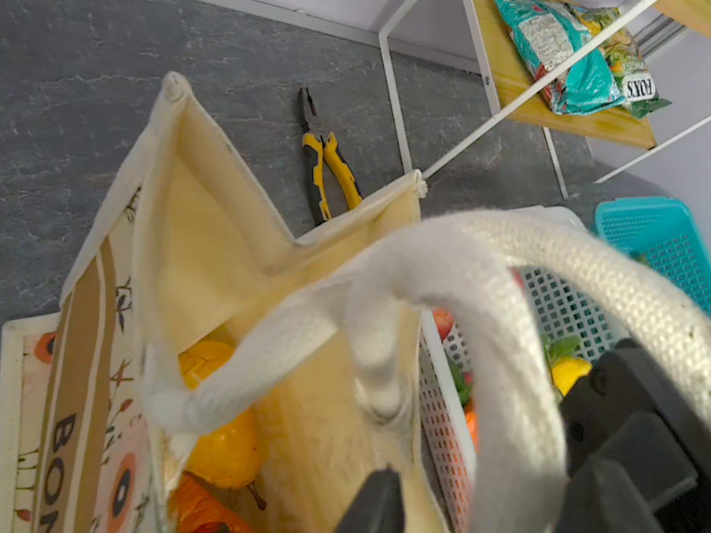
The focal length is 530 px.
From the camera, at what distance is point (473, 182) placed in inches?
26.32

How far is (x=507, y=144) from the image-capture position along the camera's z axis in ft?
2.382

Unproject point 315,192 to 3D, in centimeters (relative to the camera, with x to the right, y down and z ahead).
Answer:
(-3.3, -7.1, 54.4)

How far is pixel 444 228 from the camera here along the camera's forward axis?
0.094 metres

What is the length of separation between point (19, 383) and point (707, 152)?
2.755 ft

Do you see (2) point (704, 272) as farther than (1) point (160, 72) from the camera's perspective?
Yes

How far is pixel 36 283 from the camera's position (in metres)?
0.439

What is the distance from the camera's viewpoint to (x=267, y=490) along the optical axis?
400 millimetres

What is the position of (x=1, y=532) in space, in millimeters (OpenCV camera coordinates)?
(-199, 143, 395)

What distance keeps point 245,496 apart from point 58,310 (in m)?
0.179

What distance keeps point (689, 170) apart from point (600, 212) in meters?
0.269

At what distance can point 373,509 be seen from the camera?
0.267 ft

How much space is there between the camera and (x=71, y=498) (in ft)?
0.975

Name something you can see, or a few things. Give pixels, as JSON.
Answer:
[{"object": "yellow pear", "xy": [219, 453]}, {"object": "white rope handle", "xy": [536, 257]}]

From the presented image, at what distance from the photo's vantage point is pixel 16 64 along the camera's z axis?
0.477m

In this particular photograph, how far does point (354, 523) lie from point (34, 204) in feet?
1.451
